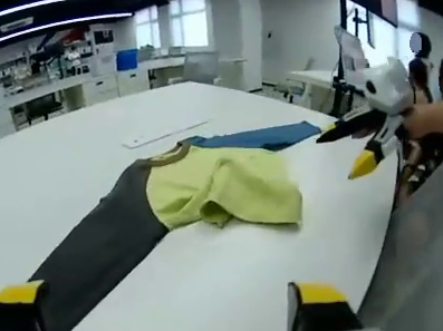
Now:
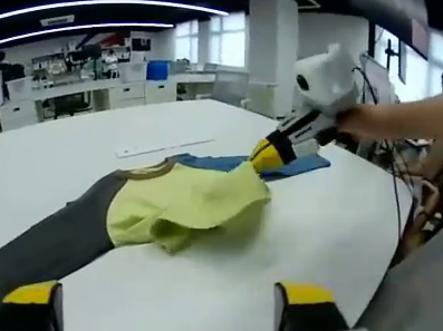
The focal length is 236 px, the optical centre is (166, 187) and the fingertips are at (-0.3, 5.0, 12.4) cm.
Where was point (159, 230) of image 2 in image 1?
[205, 208]
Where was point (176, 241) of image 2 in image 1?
[223, 216]
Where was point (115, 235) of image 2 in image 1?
[166, 219]
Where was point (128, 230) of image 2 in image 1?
[180, 211]
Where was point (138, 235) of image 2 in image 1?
[190, 215]
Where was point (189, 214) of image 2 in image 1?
[230, 190]
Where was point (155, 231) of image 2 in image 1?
[203, 210]
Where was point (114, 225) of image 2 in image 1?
[161, 211]
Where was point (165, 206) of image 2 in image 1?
[205, 186]
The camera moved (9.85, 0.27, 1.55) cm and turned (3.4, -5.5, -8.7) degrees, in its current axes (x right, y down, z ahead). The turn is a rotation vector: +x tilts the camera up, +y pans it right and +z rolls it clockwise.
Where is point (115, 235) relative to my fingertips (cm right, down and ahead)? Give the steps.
In image 1: (166, 219)
Lens distortion: small
Without the rotation = (166, 219) rotated by (-3.4, 5.5, 8.7) degrees = (183, 235)
Disparity in x = 183 - 115 = 68 px
Pixels from centre = 183 - 166 = 17 px
Depth = (focal length * move right - pixels from centre * move ahead) / disparity = (236 * 9.85 - 17 * 1.55) / 68 = (2324.6 - 26.35) / 68 = 2298.25 / 68 = 33.8 cm
Right of the camera: about -7.5 cm
Down from the camera: about 7.1 cm
From the fingertips = (right, down, depth) - fingertips = (-7.5, 7.1, 33.8) - (-0.3, 5.0, 12.4) = (-7.2, 2.1, 21.4) cm
Would closing now pinch that exact spot? no
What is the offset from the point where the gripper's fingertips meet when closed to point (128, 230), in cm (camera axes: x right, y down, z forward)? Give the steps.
In image 1: (180, 211)
Lens distortion: small
Without the rotation = (180, 211) rotated by (-3.4, 5.5, 8.7) degrees = (198, 229)
Disparity in x = 198 - 128 = 70 px
Pixels from centre = 198 - 166 = 32 px
Depth = (focal length * move right - pixels from centre * move ahead) / disparity = (236 * 9.85 - 32 * 1.55) / 70 = (2324.6 - 49.6) / 70 = 2275 / 70 = 32.5 cm
Right of the camera = (x - centre x) * depth / focal length = (128 - 166) * 32.5 / 236 = -5.2 cm
Down from the camera = (y - centre y) * depth / focal length = (230 - 187) * 32.5 / 236 = 5.9 cm
From the fingertips = (right, down, depth) - fingertips = (-5.2, 5.9, 32.5) - (-0.3, 5.0, 12.4) = (-4.9, 0.9, 20.1) cm
Would closing now pinch that exact spot? no
